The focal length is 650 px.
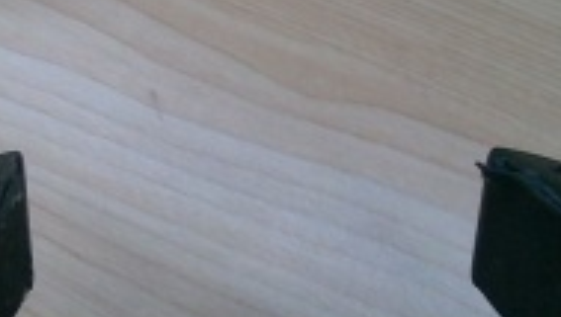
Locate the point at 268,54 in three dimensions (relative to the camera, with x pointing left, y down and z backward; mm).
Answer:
(4, -29, -182)

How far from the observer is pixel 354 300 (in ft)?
0.491

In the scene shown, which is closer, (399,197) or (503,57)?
(399,197)

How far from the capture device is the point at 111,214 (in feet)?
0.501

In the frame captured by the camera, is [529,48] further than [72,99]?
Yes

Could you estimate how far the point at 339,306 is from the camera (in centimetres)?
14.9

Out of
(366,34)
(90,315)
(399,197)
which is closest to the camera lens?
(90,315)

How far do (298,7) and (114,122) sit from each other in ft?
0.215

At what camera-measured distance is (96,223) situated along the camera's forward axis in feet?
0.496

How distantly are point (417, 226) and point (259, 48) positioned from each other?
2.56 inches

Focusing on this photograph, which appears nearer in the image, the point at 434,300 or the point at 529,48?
the point at 434,300

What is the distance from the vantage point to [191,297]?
5.73 inches

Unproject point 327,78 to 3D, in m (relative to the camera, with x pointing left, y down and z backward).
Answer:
(-0.012, -0.022, -0.180)

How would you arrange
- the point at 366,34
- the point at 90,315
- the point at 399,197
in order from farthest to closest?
the point at 366,34 > the point at 399,197 > the point at 90,315

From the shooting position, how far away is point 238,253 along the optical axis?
0.498 feet

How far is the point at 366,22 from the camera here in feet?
0.627

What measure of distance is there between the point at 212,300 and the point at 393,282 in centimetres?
4.2

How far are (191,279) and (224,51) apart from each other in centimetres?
6.7

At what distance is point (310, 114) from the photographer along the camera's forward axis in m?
0.173

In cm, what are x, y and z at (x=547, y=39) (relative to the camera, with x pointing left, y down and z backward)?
(-7.5, -3.4, -19.4)

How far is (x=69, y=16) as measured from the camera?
182 mm

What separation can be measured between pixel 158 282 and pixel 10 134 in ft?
0.186

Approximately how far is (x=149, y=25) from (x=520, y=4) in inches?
4.34
